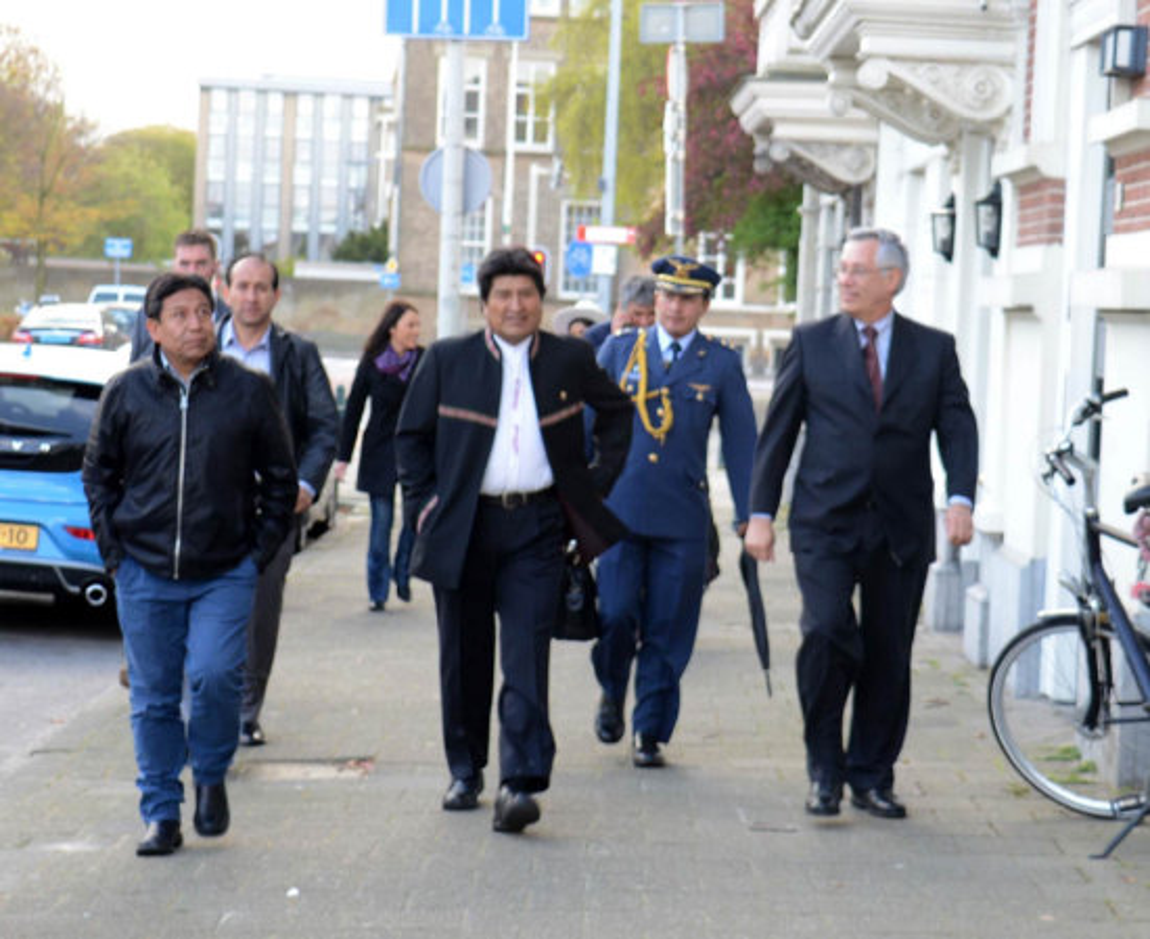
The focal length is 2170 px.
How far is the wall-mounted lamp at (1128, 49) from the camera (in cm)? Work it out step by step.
Edge pixels: (1125, 25), (1125, 79)
True span: about 20.9 cm
Span in the image = 79 - 25 = 54 px
Depth = focal length * true span / span in the image = 2170 * 20.9 / 54 = 839.9 cm
